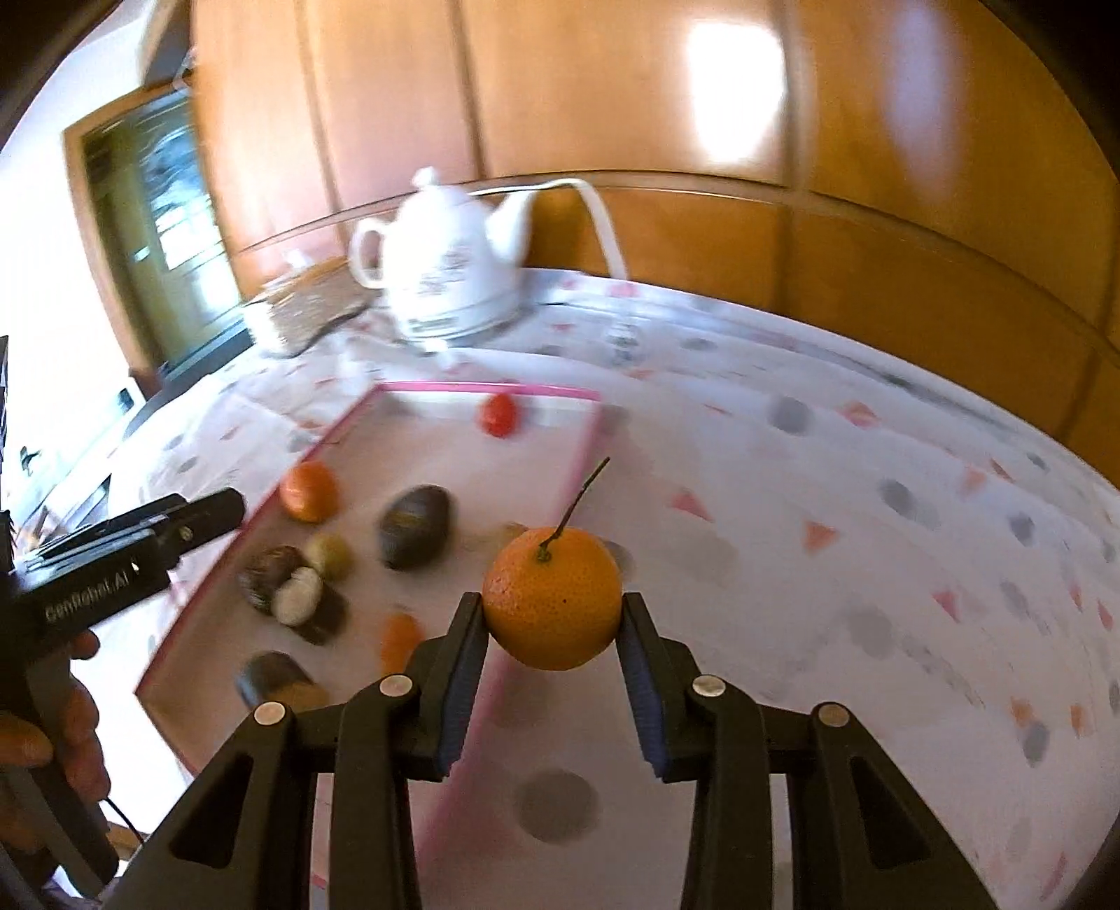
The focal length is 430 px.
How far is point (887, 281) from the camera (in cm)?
27.9
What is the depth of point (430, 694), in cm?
7.5
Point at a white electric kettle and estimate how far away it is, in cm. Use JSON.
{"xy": [453, 254], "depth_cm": 36.3}
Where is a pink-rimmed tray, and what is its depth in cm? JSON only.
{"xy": [410, 434], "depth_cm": 31.0}
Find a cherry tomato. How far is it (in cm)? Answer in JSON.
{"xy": [499, 412], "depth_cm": 28.2}
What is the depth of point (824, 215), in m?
0.28
